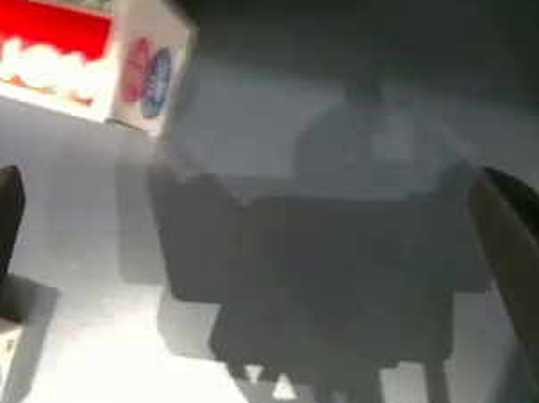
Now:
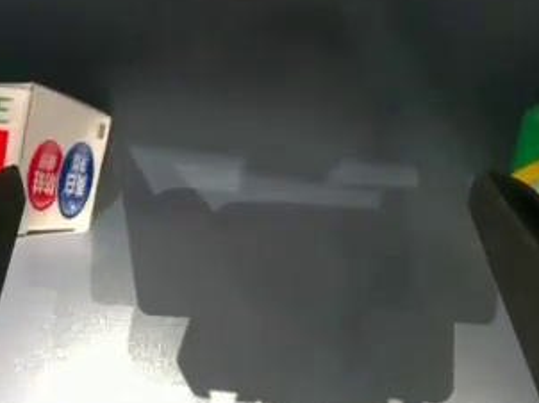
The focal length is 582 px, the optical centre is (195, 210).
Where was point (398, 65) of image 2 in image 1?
[470, 4]
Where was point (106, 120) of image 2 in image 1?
[190, 31]
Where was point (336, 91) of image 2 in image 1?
[407, 25]
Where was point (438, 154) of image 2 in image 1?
[499, 92]
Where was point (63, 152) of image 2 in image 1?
[150, 53]
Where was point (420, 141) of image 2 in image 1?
[483, 79]
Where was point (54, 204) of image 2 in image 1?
[138, 101]
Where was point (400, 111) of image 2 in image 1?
[467, 49]
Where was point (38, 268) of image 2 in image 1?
[107, 170]
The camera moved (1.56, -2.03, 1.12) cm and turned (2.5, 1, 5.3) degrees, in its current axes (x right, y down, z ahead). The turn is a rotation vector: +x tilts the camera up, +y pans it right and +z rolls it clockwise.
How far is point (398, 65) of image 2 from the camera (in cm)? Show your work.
Match in image 1: (470, 4)
Lens distortion: small
Without the rotation = (470, 4) rotated by (-2.5, -1, -5.3) degrees = (435, 10)
Parallax in y = 10 - 65 = -55 px
Pixels from centre = 10 - 210 = -200 px
Depth = (focal length × move down - pixels from centre × move ahead) / parallax = (582 × (-2.03) - (-200) × 1.12) / (-55) = (-1181.46 - (-224)) / (-55) = -957.46 / (-55) = 17.4 cm
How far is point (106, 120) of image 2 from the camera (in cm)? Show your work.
Match in image 1: (190, 31)
Lens distortion: small
Without the rotation = (190, 31) rotated by (-2.5, -1, -5.3) degrees = (165, 60)
Parallax in y = 60 - 120 = -60 px
Pixels from centre = 60 - 210 = -150 px
Depth = (focal length × move down - pixels from centre × move ahead) / parallax = (582 × (-2.03) - (-150) × 1.12) / (-60) = (-1181.46 - (-168)) / (-60) = -1013.46 / (-60) = 16.9 cm
